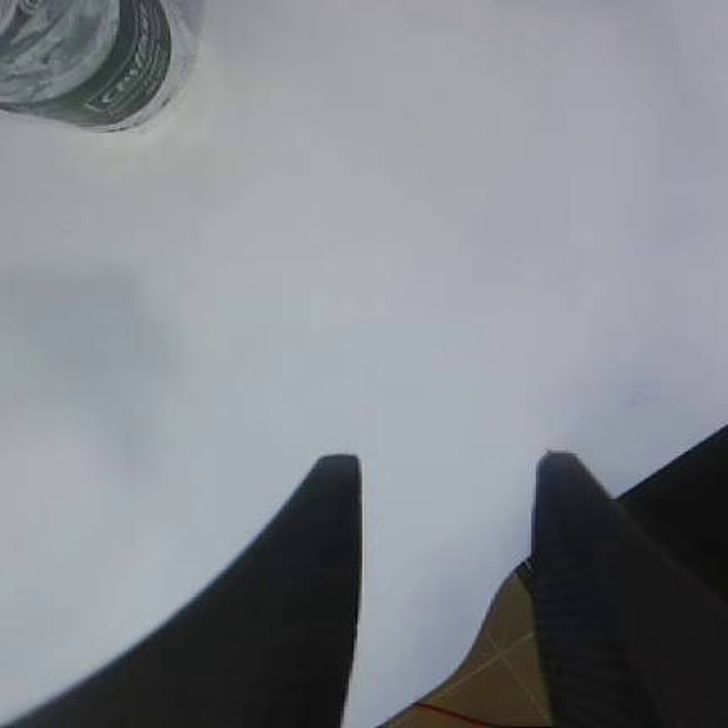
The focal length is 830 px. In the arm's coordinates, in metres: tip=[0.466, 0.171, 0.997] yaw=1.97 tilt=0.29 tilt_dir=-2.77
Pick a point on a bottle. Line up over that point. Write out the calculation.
Bottle: at (17, 10)
Where the gripper would land: (435, 325)
Gap right in the image ≈ -0.108 m
Gap up in the image ≈ 0.094 m
Image right, in the arm's axes = (cos(yaw), sin(yaw)) = (cos(1.97), sin(1.97)) = (-0.389, 0.921)
Image up, in the arm's axes = (-sin(yaw), cos(yaw)) = (-0.921, -0.389)
Move = gap right × image right + gap up × image up = -0.108 × (-0.389, 0.921) + 0.094 × (-0.921, -0.389) = (-0.045, -0.136) m
New position = tip + move = (0.466, 0.171) + (-0.045, -0.136) = (0.421, 0.035) m
Length of the move = √((-0.045)² + (-0.136)²) = 0.143 m
Lined up to begin with (within 0.02 m)? 0.143 ≥ 0.02, so no
